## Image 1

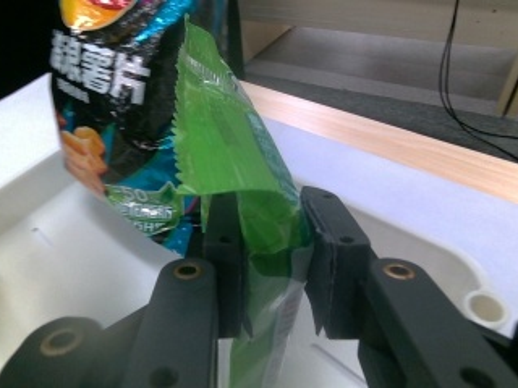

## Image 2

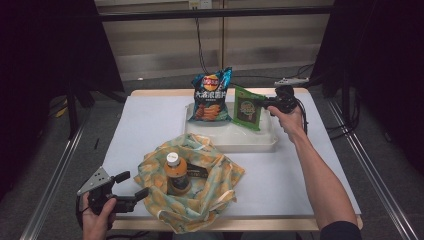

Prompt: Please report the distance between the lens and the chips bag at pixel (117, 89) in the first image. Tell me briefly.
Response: That's 6.8 in.

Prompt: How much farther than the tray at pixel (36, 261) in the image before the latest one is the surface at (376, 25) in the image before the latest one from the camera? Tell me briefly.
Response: About 41.6 in further away.

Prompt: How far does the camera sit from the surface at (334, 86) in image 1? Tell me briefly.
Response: About 63.3 in.

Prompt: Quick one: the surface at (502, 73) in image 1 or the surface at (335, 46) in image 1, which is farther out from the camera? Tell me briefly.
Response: Farther: the surface at (335, 46) in image 1

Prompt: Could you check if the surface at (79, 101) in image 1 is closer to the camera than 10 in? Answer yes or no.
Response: Yes

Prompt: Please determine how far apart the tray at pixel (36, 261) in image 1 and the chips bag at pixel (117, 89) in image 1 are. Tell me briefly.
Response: roughly 6.5 in

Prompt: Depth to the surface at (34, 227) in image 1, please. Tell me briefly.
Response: Somewhere near 11.1 in.

